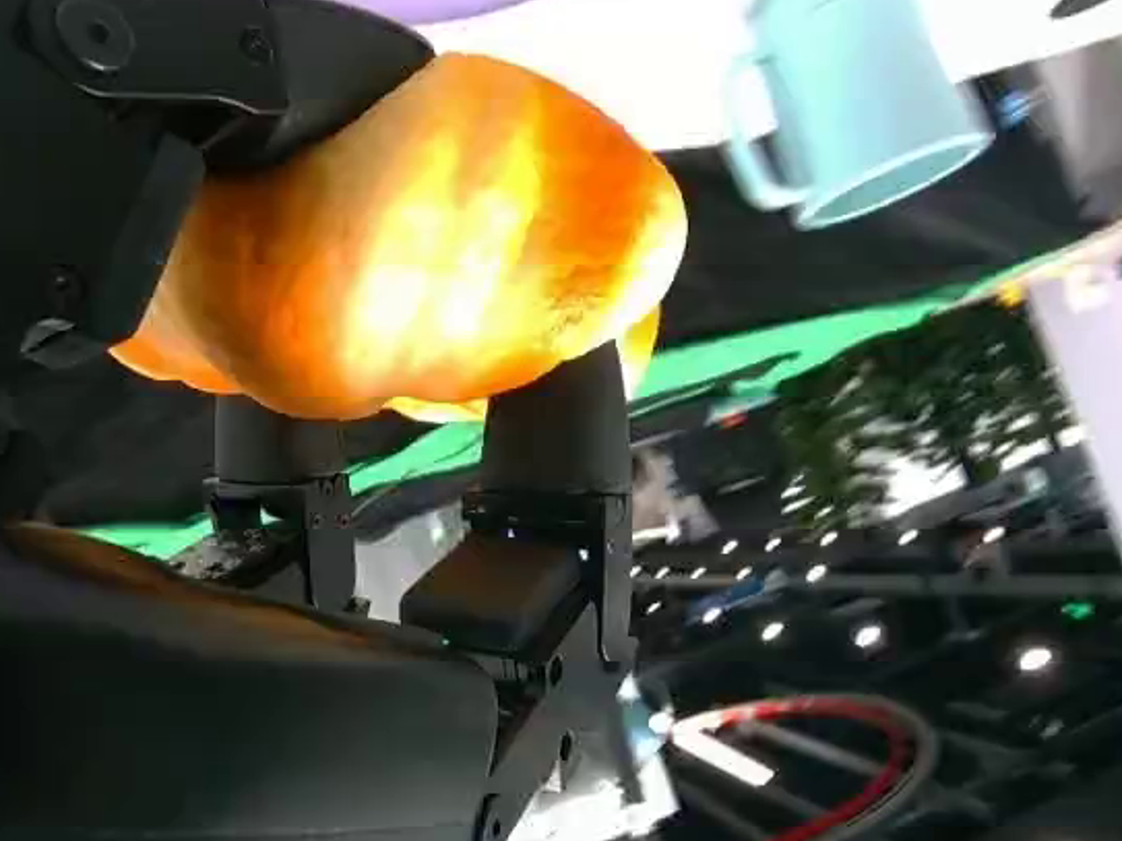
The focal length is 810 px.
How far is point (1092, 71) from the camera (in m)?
1.533
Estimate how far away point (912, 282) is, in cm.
88.0
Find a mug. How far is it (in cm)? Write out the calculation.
Pixel: (852, 91)
Edges: (729, 148), (929, 37)
Size in the image = √((929 − 729)² + (148 − 37)²) = 229 px
Physical size ≈ 8.7 cm
Distance = focal length × physical size ÷ size in the image = 810 × 8.7 ÷ 229 = 30.8 cm
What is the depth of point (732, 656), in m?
5.490
